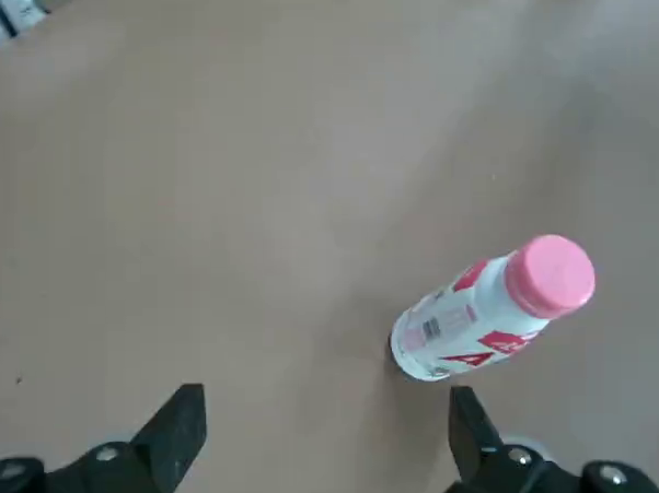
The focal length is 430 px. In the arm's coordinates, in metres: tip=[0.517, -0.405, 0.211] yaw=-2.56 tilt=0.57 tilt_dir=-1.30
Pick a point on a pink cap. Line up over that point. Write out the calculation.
Pink cap: pixel (551, 277)
Going straight down, the gripper lands at: (297, 419)
Error right in the image ≈ 0.110 m
Error up in the image ≈ 0.058 m
Image right, in the arm's axes = (cos(yaw), sin(yaw)) = (cos(-2.56), sin(-2.56)) = (-0.836, -0.549)
Image up, in the arm's axes = (-sin(yaw), cos(yaw)) = (0.549, -0.836)
Move = error right * image right + error up * image up = 0.110 * (-0.836, -0.549) + 0.058 * (0.549, -0.836) = (-0.060, -0.109) m
New position = tip + move = (0.517, -0.405) + (-0.060, -0.109) = (0.457, -0.514) m
Distance to move = sqrt((-0.060)^2 + (-0.109)^2) = 0.124 m
Already lined up (within 0.02 m)? 0.124 >= 0.02, so no
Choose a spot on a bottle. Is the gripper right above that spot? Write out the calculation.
Bottle: pixel (477, 320)
Going straight down, the gripper lands at: (297, 419)
Error right in the image ≈ 0.093 m
Error up in the image ≈ 0.048 m
Image right, in the arm's axes = (cos(yaw), sin(yaw)) = (cos(-2.56), sin(-2.56)) = (-0.836, -0.549)
Image up, in the arm's axes = (-sin(yaw), cos(yaw)) = (0.549, -0.836)
Move = error right * image right + error up * image up = 0.093 * (-0.836, -0.549) + 0.048 * (0.549, -0.836) = (-0.051, -0.091) m
New position = tip + move = (0.517, -0.405) + (-0.051, -0.091) = (0.466, -0.496) m
Distance to move = sqrt((-0.051)^2 + (-0.091)^2) = 0.104 m
Lined up (within 0.02 m)? 0.104 >= 0.02, so no
